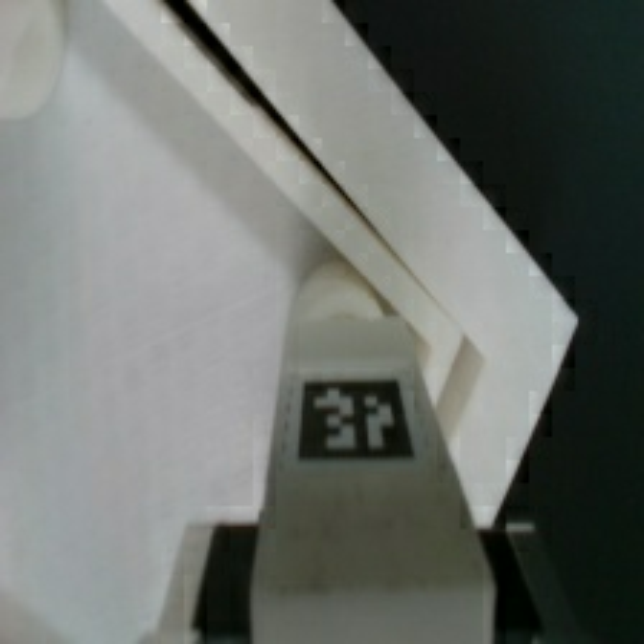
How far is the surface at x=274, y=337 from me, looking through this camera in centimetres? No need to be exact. It's 15cm away.
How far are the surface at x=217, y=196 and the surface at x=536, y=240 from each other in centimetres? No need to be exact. approx 11cm
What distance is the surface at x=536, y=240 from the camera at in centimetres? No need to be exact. 15cm.
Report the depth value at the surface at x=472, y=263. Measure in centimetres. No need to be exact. 12cm.
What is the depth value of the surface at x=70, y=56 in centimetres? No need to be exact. The camera is 14cm from the surface at x=70, y=56.
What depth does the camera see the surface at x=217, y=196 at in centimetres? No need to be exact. Looks like 15cm.
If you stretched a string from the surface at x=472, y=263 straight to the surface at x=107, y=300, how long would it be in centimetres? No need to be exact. The distance is about 11cm.
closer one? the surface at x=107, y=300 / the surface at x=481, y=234 Going with the surface at x=481, y=234.
